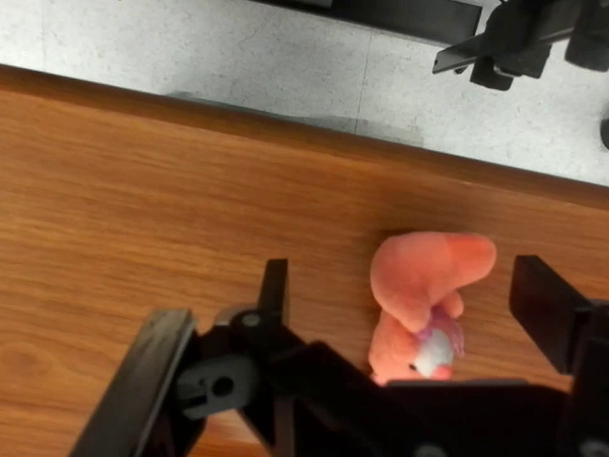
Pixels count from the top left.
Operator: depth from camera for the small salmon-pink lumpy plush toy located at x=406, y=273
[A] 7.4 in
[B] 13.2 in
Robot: A
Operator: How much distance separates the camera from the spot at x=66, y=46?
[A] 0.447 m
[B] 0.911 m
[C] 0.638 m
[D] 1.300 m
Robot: B
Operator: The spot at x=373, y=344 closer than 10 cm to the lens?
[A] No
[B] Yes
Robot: A
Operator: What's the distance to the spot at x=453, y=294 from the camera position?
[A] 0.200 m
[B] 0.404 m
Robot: A
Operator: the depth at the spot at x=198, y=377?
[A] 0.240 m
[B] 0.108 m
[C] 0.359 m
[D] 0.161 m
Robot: B
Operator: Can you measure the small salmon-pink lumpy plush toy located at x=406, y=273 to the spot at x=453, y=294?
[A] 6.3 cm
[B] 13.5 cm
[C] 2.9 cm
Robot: C
